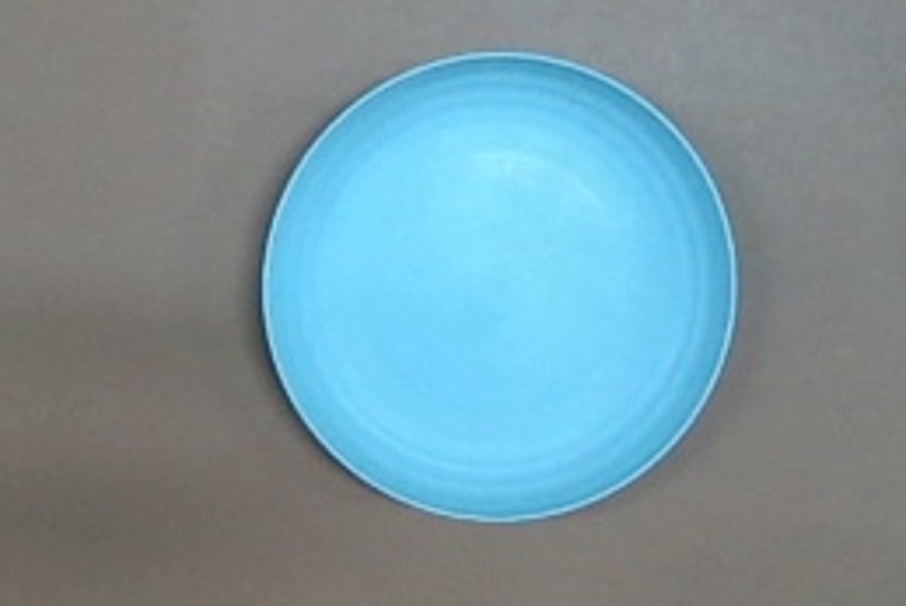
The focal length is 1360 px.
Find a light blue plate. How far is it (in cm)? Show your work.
Pixel: (505, 288)
Edge pixels: (260, 287), (739, 287)
Apparent size = 739 - 260 = 479 px
Physical size ~ 20.4 cm
Distance = focal length * physical size / apparent size = 1360 * 20.4 / 479 = 57.9 cm
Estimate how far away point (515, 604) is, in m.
0.609
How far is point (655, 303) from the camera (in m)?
0.588
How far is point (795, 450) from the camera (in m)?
0.595
